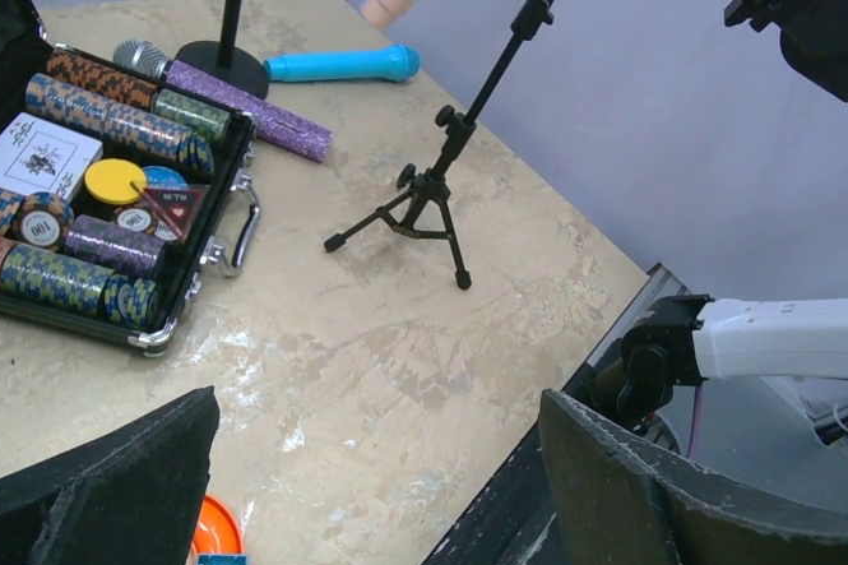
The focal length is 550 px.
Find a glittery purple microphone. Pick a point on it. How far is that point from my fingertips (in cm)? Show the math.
Where the fingertips would meet: pixel (377, 401), depth ≈ 14.8 cm
Glittery purple microphone: pixel (288, 130), depth ≈ 60.7 cm
Ahead = object depth - fingertip depth = 60.7 - 14.8 = 45.9 cm
Right of the fingertips ≈ -12.4 cm
Down from the fingertips ≈ -22.4 cm
Distance = √(ahead² + right² + down²) = √(45.9² + (-12.4)² + (-22.4)²) = 52.6 cm
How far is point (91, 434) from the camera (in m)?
0.389
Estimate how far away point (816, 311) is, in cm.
42.3
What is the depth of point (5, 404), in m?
0.378
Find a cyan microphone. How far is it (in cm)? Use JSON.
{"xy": [389, 63], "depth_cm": 76.2}
